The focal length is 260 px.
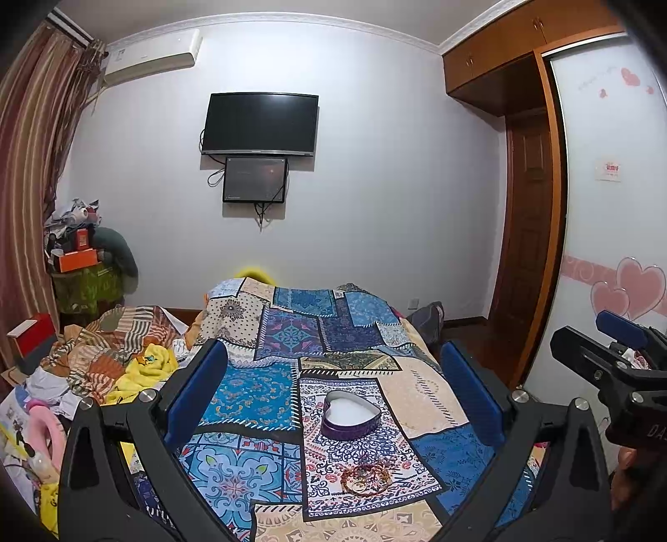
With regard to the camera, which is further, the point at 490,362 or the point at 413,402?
the point at 490,362

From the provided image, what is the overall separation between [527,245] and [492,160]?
838 mm

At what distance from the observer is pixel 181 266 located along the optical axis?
153.2cm

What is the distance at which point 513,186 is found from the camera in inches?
69.45

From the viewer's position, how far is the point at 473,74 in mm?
1257

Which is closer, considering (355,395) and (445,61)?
(355,395)

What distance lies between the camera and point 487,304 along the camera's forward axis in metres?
2.137

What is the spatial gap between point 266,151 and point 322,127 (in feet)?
1.399

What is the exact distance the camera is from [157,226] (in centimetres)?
143.7

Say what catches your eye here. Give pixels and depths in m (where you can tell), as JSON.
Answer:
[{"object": "wardrobe door", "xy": [605, 250]}, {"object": "cluttered stand", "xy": [84, 275]}, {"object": "patchwork bedspread", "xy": [259, 388], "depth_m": 0.462}, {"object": "purple heart-shaped box", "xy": [350, 418], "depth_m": 0.368}]

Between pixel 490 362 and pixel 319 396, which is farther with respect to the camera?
pixel 490 362

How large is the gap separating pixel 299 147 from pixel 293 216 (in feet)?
1.469

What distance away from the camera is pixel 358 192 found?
168.9 centimetres

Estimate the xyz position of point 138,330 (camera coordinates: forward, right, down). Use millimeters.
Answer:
(870, -872, 276)

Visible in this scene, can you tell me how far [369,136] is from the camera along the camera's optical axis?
1.614 meters

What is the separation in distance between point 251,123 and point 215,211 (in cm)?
61.2

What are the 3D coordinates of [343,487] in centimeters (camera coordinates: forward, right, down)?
(24.4, 1.2, 28.5)

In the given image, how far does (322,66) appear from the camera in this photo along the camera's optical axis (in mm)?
1424
